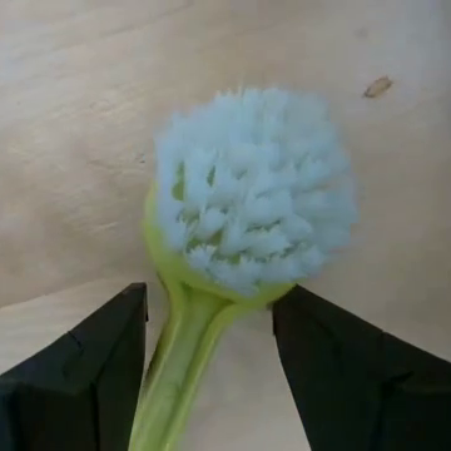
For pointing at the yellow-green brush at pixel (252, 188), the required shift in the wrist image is up.
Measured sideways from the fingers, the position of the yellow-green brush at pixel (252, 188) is 0.9 cm to the right.
